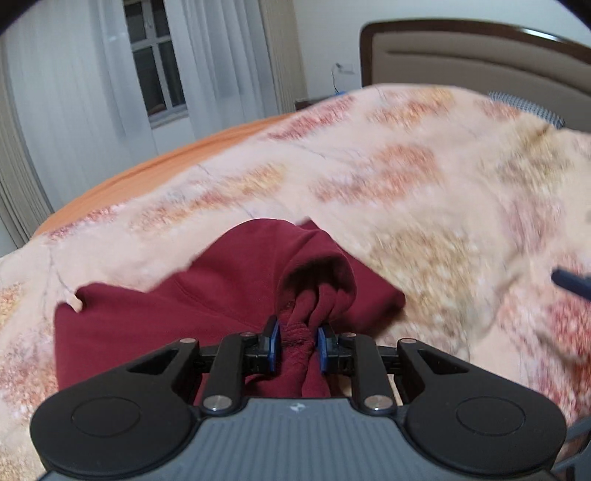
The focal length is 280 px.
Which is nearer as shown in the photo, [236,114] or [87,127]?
[87,127]

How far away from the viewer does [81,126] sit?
1527 mm

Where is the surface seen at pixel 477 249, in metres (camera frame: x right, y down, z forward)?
(0.200, -0.009, 0.258)

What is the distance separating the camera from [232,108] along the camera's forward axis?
2.228 metres

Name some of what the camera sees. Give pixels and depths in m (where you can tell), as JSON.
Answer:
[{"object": "dark red garment", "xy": [229, 289], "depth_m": 0.198}, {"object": "padded headboard", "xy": [480, 56], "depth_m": 0.834}, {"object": "cable", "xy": [334, 80]}]

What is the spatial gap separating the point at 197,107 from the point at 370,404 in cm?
256.9

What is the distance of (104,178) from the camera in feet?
6.091

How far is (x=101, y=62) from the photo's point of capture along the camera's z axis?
1341mm

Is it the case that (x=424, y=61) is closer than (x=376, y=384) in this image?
No

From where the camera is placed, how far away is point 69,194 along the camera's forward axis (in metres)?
1.706

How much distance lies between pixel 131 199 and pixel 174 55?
2.938 metres

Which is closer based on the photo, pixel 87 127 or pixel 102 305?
pixel 102 305

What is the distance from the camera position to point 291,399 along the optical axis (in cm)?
6.2

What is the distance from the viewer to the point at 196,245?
0.320m

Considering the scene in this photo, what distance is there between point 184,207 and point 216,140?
0.898 meters

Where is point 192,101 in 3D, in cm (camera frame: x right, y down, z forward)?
(-91.9, -135.6, 199.8)

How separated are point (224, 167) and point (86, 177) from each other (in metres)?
2.129

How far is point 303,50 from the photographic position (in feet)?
7.018
